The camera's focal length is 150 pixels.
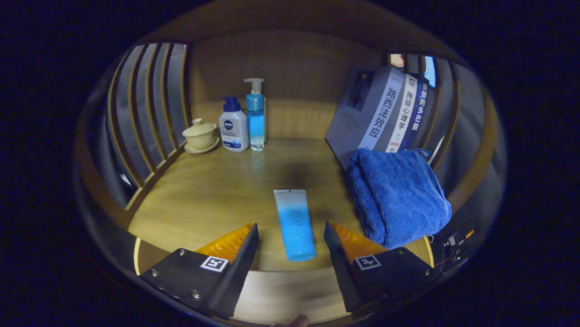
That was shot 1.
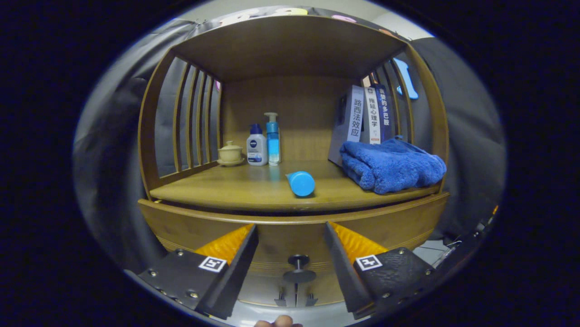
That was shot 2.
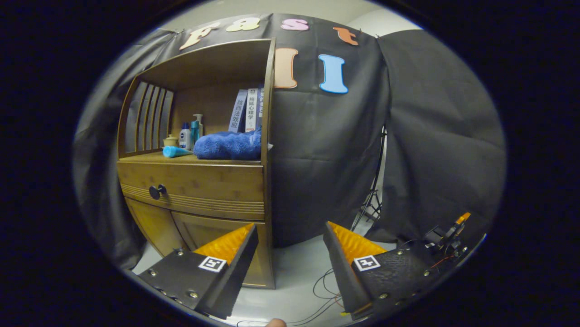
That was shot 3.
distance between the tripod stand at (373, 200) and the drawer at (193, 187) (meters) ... 1.223
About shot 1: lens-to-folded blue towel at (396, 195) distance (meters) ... 0.157
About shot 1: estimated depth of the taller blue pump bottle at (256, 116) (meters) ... 0.290
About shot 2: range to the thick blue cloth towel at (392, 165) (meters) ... 0.173
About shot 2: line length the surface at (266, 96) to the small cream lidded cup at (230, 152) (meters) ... 0.273
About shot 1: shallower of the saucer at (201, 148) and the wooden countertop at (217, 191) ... wooden countertop
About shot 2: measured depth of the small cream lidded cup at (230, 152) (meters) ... 0.423
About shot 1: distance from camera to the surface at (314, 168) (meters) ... 0.298
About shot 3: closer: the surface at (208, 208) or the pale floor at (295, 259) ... surface at (208, 208)
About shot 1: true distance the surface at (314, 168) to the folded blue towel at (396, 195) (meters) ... 0.173
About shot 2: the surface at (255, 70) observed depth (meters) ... 0.389
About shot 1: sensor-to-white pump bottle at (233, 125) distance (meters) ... 0.281
